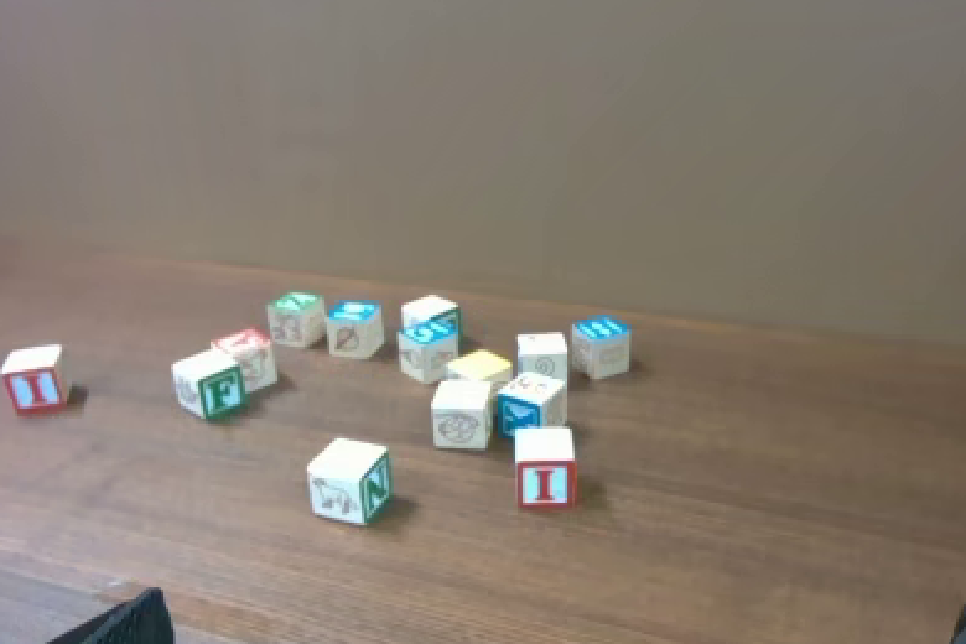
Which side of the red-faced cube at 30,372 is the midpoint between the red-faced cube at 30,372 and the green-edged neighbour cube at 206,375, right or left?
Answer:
right
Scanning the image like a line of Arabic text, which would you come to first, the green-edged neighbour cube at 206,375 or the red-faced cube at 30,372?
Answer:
the green-edged neighbour cube
